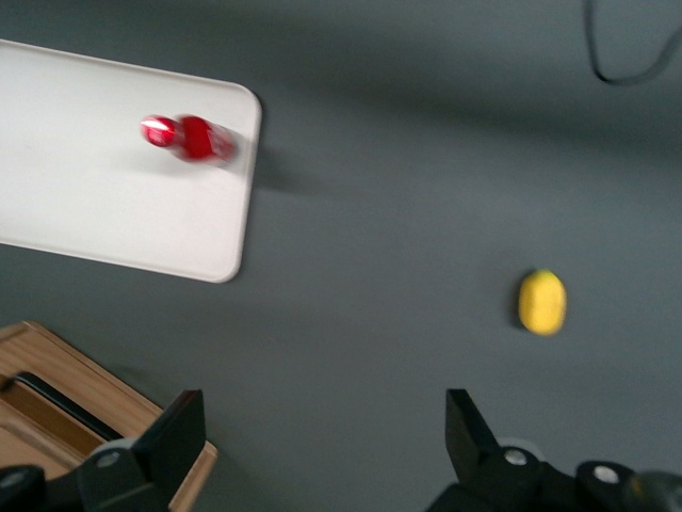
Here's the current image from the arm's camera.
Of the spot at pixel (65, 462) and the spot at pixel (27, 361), the spot at pixel (27, 361) is lower.
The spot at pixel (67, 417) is 11.7 centimeters above the work surface.
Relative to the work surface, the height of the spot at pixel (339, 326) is 0.0 centimeters.
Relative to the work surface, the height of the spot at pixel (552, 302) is 4.6 centimeters.
